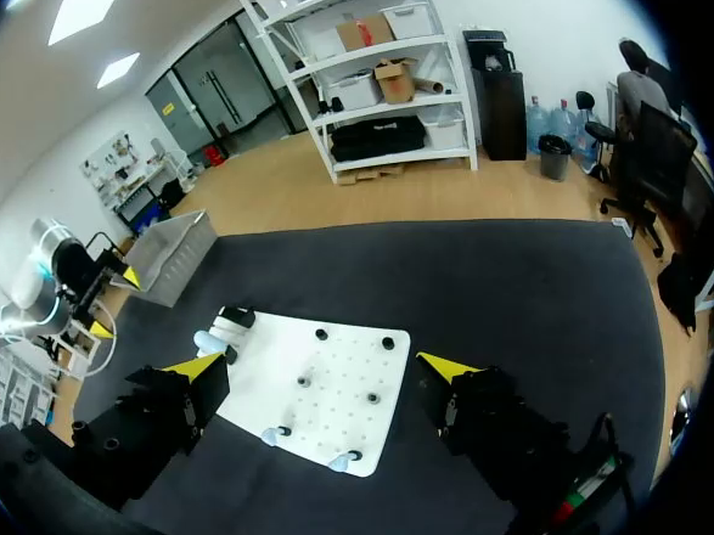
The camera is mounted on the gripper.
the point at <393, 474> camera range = 0.2 m
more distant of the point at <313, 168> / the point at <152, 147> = The point at <152, 147>
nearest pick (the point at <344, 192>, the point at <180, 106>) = The point at <344, 192>
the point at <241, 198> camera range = 2.5 m
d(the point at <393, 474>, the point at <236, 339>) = 0.3 m
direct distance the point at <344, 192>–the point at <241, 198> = 1.3 m
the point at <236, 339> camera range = 0.3 m
